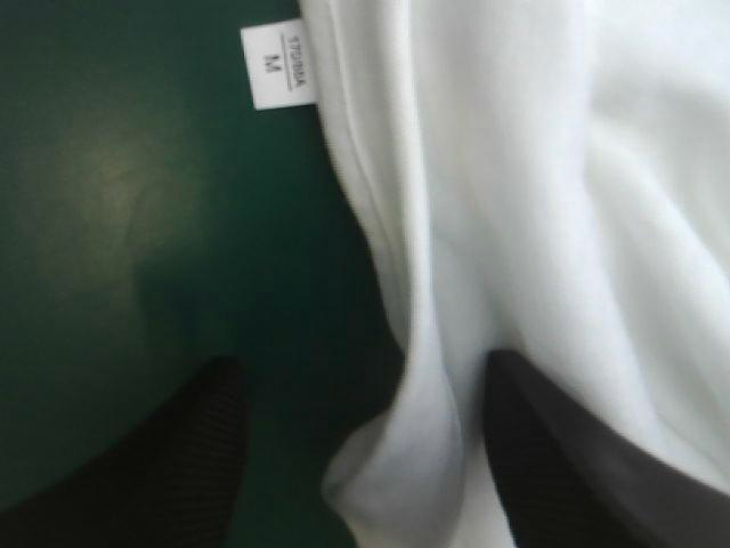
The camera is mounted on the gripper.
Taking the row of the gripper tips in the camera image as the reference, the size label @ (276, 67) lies above it.
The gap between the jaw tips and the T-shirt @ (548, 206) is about 5.3cm.
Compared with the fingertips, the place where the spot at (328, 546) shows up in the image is lower.
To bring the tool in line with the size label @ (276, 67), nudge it left.
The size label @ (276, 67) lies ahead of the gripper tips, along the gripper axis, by 1.1cm.
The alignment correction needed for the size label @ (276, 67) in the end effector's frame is 1.7cm to the left and 6.6cm up.
